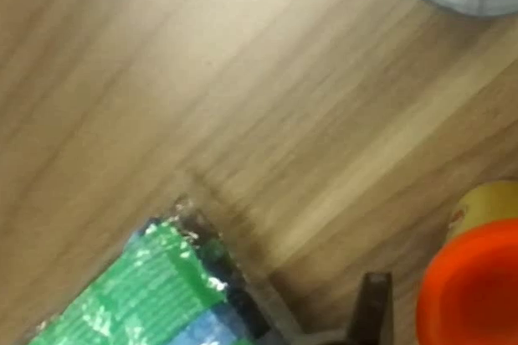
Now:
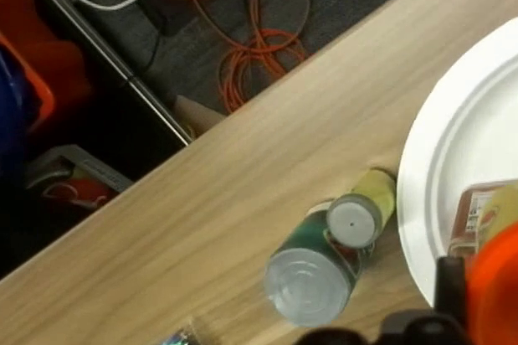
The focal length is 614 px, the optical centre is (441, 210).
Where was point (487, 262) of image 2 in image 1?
moved
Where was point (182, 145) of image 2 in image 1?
hidden
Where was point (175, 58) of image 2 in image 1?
hidden
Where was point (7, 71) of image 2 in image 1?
out of view
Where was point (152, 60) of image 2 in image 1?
hidden
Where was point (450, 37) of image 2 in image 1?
out of view
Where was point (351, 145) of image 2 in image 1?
out of view
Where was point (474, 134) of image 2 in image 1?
out of view
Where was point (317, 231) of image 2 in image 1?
out of view
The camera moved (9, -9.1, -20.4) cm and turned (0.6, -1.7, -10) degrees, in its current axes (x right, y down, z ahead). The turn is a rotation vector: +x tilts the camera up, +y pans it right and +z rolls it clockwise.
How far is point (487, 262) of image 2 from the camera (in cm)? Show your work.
In image 1: it moved, so can't triangulate
Depth ~ 14.4 cm
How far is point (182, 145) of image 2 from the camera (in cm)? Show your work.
In image 1: hidden, so can't triangulate
Depth ~ 140.1 cm
